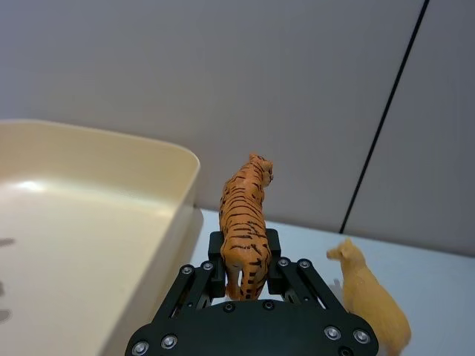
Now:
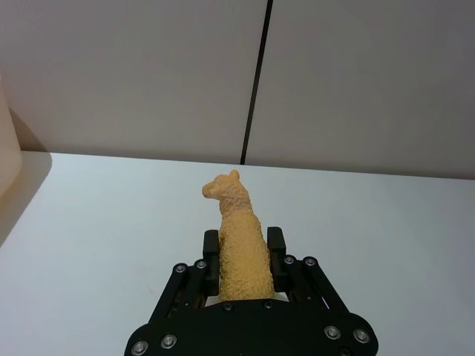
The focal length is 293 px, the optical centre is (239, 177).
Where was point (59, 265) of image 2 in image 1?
hidden
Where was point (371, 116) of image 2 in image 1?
[447, 206]
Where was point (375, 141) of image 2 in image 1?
[451, 227]
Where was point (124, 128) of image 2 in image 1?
hidden
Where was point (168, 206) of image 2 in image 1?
hidden
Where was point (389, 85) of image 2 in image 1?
[464, 183]
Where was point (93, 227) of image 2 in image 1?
hidden
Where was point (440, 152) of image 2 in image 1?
out of view
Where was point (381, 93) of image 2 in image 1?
[458, 188]
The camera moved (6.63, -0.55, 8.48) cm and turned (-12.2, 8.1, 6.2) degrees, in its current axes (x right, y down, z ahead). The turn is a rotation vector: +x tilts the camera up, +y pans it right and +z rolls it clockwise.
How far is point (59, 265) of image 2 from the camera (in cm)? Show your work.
Same point in image 1: hidden, so can't triangulate
Depth ≈ 19.7 cm
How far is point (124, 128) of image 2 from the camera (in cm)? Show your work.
Same point in image 1: hidden, so can't triangulate
Depth ≈ 28.7 cm
